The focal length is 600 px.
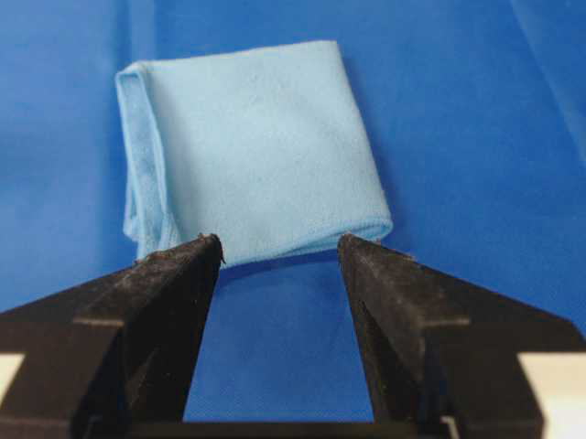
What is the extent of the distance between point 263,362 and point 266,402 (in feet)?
0.066

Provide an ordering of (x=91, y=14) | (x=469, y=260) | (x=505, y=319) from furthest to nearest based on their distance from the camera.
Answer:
(x=91, y=14) > (x=469, y=260) > (x=505, y=319)

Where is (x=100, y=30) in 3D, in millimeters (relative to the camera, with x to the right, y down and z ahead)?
(-133, -139, 418)

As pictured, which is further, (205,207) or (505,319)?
(205,207)

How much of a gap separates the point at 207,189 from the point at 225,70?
0.093 meters

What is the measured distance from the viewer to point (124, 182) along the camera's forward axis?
1.160 feet

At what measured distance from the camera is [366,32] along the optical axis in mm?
408

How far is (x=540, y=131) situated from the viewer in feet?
1.200

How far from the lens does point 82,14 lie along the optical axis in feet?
1.400

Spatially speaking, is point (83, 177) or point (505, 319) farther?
point (83, 177)

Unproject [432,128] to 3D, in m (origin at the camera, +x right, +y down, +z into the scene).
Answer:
(0.089, -0.062, 0.368)

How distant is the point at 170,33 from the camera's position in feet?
1.355

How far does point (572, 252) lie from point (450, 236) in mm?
66

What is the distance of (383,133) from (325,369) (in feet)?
0.501

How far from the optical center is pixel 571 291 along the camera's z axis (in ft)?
1.021

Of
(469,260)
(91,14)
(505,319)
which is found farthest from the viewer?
(91,14)

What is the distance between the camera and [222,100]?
1.215 feet

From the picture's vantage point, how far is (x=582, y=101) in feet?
1.233

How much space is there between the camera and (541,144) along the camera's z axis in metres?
0.361

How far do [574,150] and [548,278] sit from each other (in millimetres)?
92

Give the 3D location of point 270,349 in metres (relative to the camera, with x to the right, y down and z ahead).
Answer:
(-0.009, 0.061, 0.300)

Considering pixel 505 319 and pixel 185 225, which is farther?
pixel 185 225

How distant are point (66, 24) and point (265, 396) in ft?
0.990
